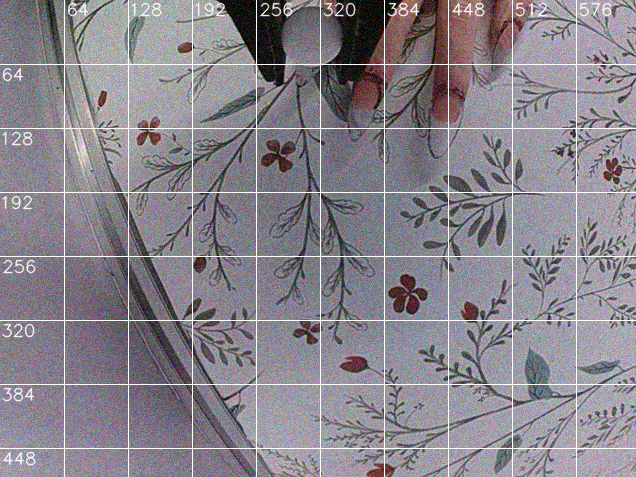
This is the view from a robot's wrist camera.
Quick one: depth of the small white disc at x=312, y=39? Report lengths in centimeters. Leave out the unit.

6.6

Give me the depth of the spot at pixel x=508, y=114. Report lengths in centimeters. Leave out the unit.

12.5

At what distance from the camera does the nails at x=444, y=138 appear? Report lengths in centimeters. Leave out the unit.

11.6

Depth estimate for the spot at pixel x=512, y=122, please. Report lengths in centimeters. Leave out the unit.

12.5

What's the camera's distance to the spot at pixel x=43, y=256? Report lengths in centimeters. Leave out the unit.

14.8

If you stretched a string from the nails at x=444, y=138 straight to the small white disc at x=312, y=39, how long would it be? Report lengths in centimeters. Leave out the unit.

7.0

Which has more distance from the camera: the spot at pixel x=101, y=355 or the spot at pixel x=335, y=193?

spot at pixel x=101, y=355

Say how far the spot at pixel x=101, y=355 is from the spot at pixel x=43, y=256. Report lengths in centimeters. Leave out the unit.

6.6

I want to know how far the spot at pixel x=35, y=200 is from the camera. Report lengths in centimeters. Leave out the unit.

15.4

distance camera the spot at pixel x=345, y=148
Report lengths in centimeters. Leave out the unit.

13.2

